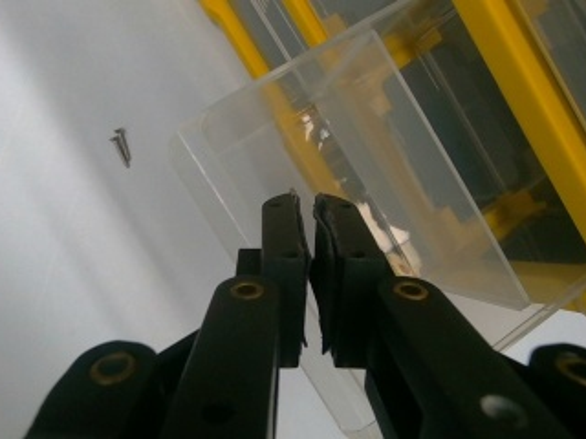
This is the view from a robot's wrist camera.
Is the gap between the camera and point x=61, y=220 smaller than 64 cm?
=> Yes.
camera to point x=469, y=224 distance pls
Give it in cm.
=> 15 cm.
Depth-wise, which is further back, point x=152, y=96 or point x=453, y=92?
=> Point x=152, y=96.
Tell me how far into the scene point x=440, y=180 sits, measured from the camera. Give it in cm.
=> 15 cm.
